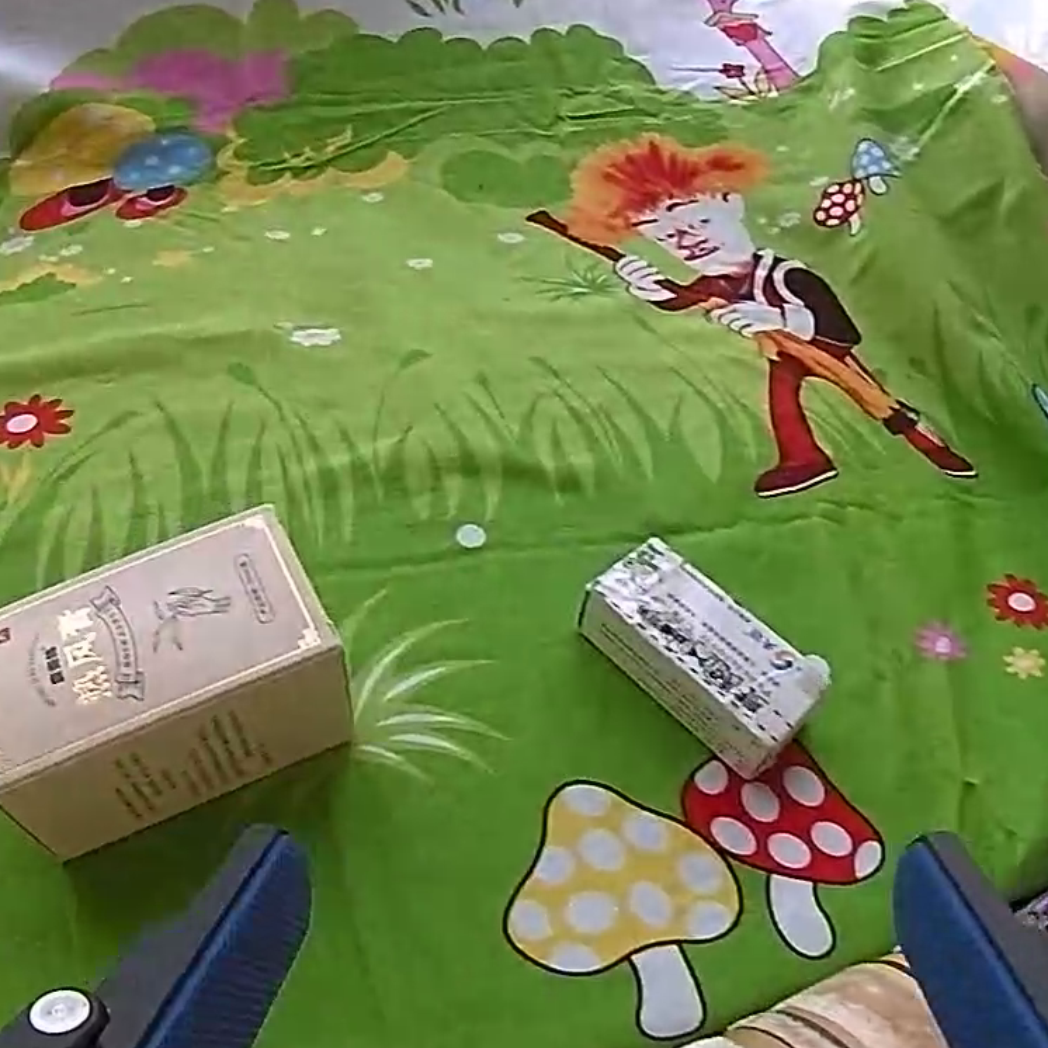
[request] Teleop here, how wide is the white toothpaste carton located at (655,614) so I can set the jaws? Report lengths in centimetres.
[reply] 3.8 cm.
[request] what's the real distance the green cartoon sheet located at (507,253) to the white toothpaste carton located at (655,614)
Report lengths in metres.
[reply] 0.236 m.
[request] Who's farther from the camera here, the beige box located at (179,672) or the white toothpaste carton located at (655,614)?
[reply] The white toothpaste carton.
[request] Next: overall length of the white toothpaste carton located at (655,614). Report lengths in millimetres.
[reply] 74 mm.
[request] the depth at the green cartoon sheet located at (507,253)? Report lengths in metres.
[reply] 0.402 m.
